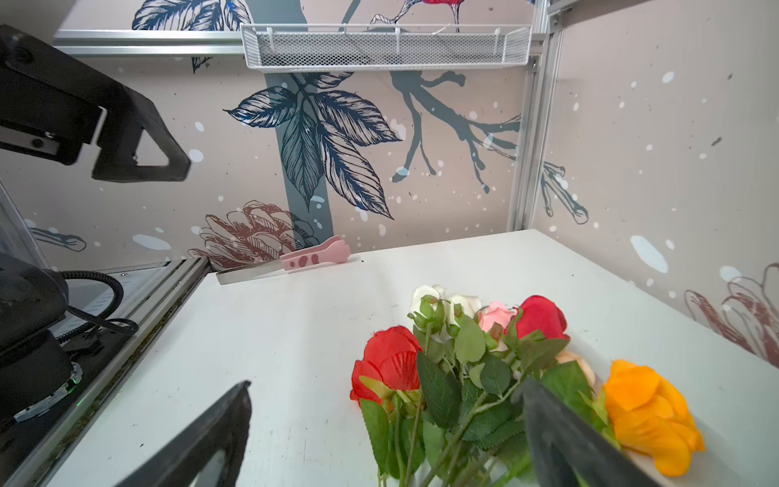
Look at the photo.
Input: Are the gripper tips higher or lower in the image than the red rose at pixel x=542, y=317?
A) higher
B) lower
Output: B) lower
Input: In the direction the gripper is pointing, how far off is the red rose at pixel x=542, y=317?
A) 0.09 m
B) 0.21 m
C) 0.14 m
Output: C) 0.14 m
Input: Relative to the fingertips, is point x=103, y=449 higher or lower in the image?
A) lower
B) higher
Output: A) lower
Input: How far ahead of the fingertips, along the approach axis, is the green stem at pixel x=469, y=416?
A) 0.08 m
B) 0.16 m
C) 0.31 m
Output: A) 0.08 m
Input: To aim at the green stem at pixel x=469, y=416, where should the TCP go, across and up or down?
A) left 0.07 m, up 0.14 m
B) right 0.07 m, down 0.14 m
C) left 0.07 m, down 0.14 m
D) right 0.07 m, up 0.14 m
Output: B) right 0.07 m, down 0.14 m
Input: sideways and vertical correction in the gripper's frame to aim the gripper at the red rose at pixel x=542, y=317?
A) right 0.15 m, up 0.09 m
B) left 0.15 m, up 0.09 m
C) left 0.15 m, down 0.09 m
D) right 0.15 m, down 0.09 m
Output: D) right 0.15 m, down 0.09 m
